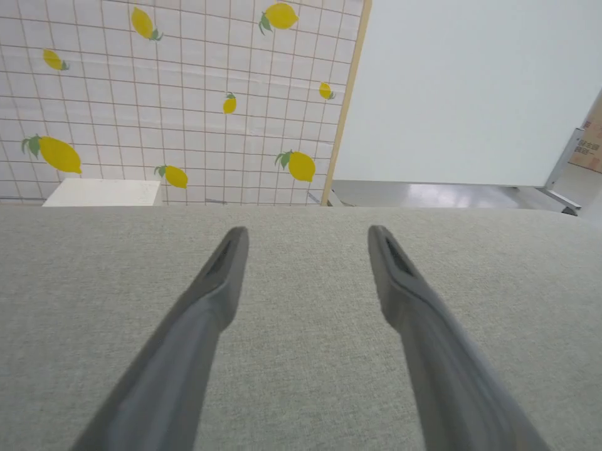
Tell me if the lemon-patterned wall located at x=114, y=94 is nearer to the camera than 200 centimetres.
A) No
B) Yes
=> B) Yes
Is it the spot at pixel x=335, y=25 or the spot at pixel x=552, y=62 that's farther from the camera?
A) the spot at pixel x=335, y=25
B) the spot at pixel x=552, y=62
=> B) the spot at pixel x=552, y=62
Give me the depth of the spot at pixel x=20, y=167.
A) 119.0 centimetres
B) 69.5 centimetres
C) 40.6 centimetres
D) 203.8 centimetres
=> B) 69.5 centimetres
